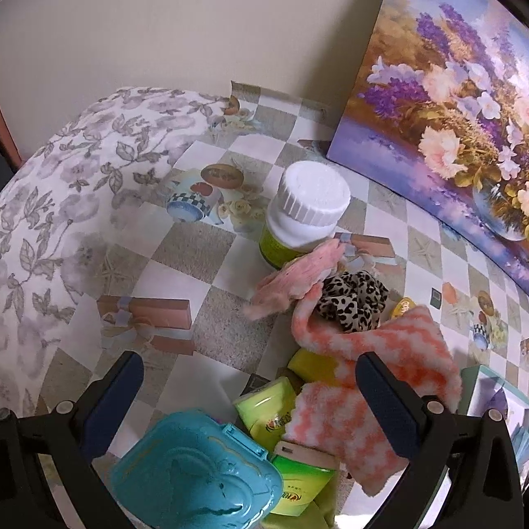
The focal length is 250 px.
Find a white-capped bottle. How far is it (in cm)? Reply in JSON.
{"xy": [307, 213], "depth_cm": 15.7}
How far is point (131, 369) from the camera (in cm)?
9.3
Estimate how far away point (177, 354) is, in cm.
20.4
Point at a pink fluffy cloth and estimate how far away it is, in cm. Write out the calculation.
Location: (298, 270)
Edge pixels: (244, 315), (344, 246)
Apparent size = sqrt((344 - 244)**2 + (315 - 246)**2) = 121 px
True size ~ 9.1 cm
Distance = focal length * true size / apparent size = 250 * 9.1 / 121 = 18.8 cm
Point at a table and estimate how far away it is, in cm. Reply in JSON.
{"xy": [183, 254], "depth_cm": 24.2}
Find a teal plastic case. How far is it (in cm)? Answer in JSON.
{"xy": [196, 476], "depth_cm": 9.7}
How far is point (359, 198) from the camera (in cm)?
29.8
